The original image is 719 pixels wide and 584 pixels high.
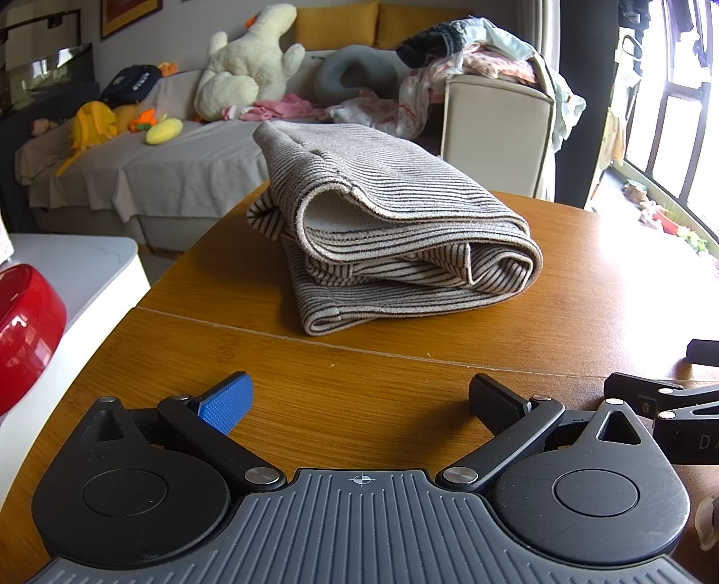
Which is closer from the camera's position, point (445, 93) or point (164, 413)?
point (164, 413)

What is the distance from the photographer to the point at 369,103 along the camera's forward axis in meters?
0.884

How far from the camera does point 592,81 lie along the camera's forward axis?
0.790m

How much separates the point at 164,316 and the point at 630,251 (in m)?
0.429

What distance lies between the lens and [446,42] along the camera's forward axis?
545 mm

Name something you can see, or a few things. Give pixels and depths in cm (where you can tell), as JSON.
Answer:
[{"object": "beige chair", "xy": [494, 130], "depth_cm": 61.8}, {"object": "grey-and-black striped garment", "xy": [387, 229], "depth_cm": 16.3}, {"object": "wooden table", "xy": [584, 270], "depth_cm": 23.9}, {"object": "white counter", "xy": [86, 270], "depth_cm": 43.4}, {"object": "sofa", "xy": [171, 162], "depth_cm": 86.8}, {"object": "red container", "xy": [23, 337]}]

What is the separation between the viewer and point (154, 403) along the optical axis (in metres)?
0.142

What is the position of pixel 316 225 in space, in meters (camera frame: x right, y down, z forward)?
(-0.020, -0.032, 0.151)

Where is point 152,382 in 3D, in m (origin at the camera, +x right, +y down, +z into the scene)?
(-0.112, 0.046, 0.152)

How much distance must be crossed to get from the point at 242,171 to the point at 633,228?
0.872 meters

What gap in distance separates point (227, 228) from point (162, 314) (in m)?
0.114

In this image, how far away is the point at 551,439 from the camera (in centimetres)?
8.2

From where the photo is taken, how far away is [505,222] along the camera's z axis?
191 millimetres

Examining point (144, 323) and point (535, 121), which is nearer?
point (144, 323)

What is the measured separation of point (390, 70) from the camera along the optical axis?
1.017 m

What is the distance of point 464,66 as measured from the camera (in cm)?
60.2

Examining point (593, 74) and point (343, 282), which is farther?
point (593, 74)

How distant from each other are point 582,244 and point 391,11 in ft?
4.536
